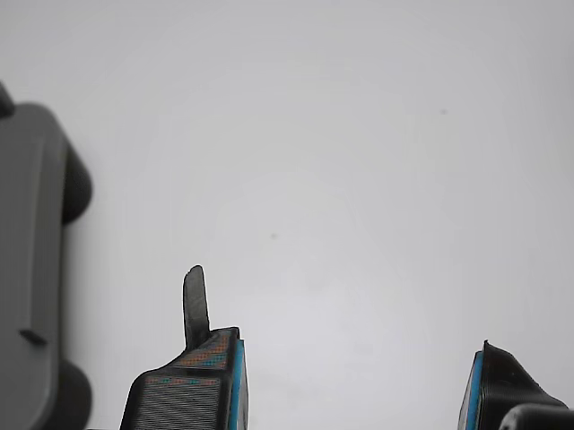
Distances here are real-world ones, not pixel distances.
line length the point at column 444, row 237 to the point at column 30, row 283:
0.201 meters
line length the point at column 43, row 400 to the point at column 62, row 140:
0.129 meters
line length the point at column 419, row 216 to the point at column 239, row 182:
0.096 meters
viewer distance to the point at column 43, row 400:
0.224 meters
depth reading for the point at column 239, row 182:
0.328 meters
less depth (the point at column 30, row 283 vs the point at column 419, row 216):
The point at column 30, row 283
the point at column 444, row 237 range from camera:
0.309 meters
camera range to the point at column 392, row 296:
0.297 meters
